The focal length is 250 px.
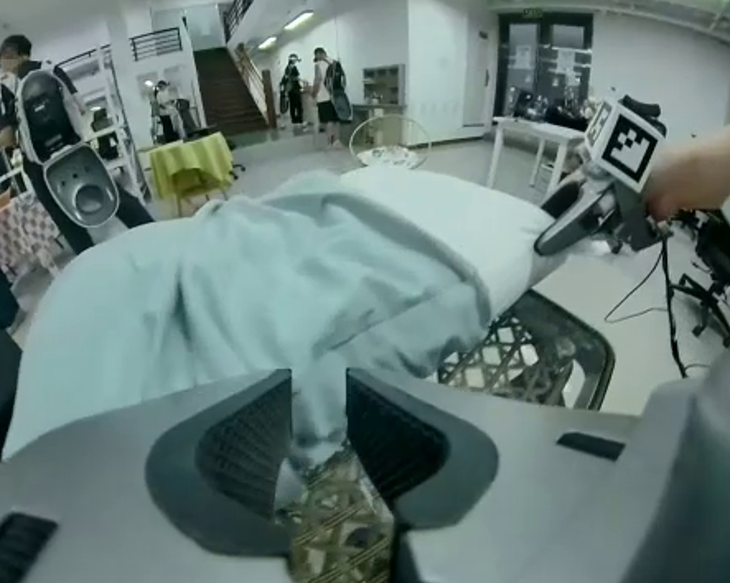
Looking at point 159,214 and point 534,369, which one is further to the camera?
point 159,214

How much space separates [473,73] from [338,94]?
8.984 feet

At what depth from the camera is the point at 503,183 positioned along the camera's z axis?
101.52 inches

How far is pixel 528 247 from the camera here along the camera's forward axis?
0.281 meters

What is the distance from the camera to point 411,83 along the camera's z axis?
9.514 ft

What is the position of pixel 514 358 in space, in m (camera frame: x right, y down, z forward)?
(0.197, 0.092, 0.315)

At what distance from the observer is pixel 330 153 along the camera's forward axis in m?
3.458

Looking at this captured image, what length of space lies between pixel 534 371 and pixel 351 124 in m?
4.654

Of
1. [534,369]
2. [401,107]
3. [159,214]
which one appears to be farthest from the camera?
[401,107]

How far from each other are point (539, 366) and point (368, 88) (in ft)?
15.275

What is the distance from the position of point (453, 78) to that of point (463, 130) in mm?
1070

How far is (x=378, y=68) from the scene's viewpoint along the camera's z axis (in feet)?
9.895

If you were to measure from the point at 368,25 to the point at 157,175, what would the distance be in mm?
4037

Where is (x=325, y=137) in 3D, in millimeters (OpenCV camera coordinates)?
(-615, -2623, 3680)

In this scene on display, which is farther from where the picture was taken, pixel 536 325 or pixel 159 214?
pixel 159 214

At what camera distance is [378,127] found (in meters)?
3.335

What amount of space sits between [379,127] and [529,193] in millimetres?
2322

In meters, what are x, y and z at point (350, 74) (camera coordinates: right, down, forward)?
(-0.126, -3.906, 3.482)

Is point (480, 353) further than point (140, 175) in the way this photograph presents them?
No

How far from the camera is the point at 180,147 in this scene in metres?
1.271

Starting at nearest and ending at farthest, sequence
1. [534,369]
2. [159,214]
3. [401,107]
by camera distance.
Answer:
1. [534,369]
2. [159,214]
3. [401,107]

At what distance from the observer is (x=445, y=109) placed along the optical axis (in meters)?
3.573

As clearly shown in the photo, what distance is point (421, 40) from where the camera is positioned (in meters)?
2.522
